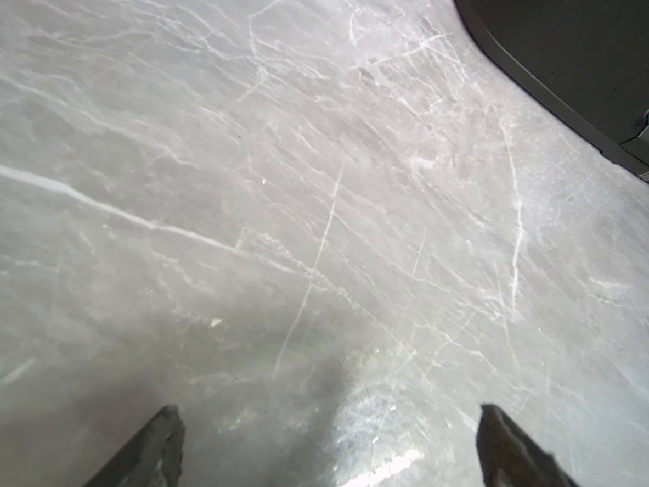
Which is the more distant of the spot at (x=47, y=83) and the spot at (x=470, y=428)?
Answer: the spot at (x=470, y=428)
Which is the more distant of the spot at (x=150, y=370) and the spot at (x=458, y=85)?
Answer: the spot at (x=458, y=85)
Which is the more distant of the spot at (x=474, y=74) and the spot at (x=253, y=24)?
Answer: the spot at (x=474, y=74)
